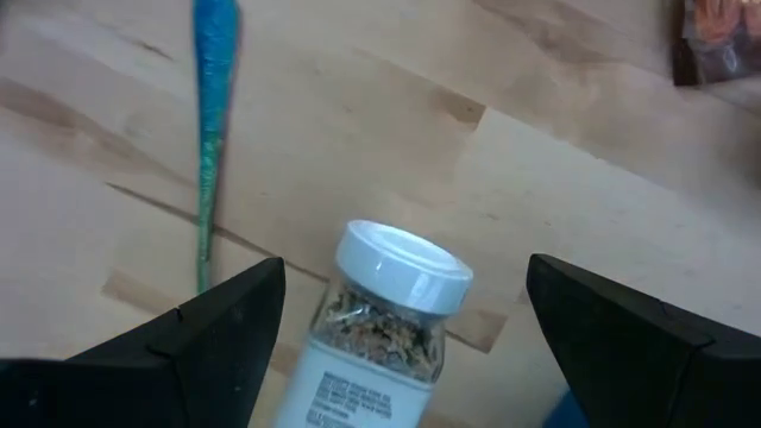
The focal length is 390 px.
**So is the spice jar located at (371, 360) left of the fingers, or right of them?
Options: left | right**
left

